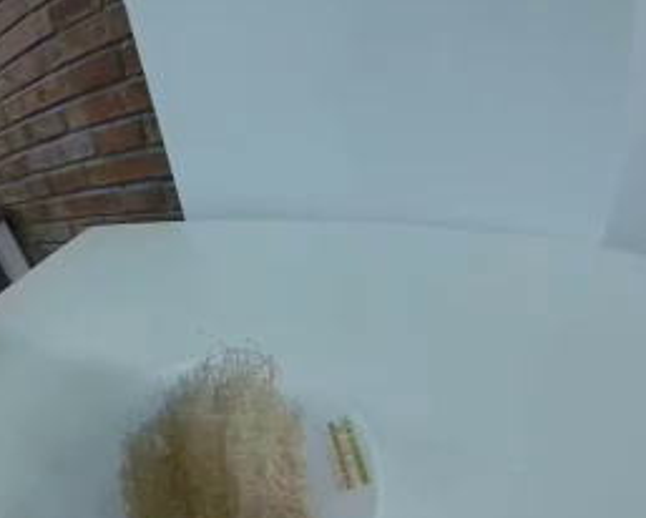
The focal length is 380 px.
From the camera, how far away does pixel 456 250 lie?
1.010ft

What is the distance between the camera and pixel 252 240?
1.152 feet

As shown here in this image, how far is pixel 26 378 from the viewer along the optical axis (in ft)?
0.683

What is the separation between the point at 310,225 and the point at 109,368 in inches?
8.72

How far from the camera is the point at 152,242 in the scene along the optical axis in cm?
37.4

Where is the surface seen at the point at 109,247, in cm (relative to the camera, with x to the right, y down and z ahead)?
(-23.2, -2.1, 38.0)

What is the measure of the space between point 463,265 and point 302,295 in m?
0.122

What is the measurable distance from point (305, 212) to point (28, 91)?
2.117ft

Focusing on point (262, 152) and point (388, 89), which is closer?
point (388, 89)

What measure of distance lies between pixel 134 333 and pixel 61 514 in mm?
140

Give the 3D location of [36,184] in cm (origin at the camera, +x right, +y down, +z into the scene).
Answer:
(-62.0, -20.0, 71.0)

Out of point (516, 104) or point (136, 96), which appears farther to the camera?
point (136, 96)

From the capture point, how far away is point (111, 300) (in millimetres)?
287

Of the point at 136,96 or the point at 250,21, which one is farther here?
the point at 136,96

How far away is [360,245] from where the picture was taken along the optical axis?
325 millimetres

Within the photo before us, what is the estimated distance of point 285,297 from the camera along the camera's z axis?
10.62 inches

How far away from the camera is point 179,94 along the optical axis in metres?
0.347

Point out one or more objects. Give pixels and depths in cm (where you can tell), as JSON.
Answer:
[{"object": "scrubber", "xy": [219, 463], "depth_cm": 9.4}, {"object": "plate", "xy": [333, 509]}, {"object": "brick wall", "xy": [3, 91], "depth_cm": 60.5}]
